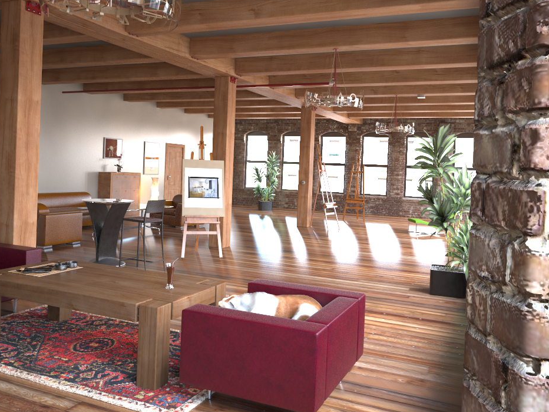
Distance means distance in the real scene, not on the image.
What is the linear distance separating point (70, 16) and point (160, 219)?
416 cm

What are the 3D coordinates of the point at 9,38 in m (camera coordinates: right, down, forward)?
(-2.73, -1.72, 5.24)

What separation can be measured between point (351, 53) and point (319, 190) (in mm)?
10399

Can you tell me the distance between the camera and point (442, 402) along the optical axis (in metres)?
3.46

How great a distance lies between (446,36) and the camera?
6.31 meters

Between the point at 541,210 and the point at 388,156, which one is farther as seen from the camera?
the point at 388,156

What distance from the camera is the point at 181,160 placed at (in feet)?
54.3

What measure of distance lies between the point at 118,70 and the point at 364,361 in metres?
8.12

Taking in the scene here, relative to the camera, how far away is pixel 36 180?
5518 millimetres

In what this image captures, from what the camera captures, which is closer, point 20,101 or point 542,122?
point 542,122

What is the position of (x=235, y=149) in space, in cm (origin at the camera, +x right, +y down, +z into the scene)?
(-148, -214, 1958)

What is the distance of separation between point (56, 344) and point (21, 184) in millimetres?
2006

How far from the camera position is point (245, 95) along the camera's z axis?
12.3 metres

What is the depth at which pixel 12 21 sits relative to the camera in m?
5.21

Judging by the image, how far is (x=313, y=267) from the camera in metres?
7.96

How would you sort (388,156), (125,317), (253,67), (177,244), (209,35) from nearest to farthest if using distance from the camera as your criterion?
1. (125,317)
2. (209,35)
3. (253,67)
4. (177,244)
5. (388,156)

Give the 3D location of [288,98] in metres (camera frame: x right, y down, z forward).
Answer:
(0.33, -2.46, 11.86)

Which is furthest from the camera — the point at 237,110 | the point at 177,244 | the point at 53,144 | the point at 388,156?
the point at 388,156

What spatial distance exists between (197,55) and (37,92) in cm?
288

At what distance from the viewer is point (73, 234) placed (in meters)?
9.08

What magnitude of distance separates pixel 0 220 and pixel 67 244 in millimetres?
3859

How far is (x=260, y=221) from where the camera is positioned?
14450mm

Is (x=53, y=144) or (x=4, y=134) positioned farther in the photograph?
(x=53, y=144)
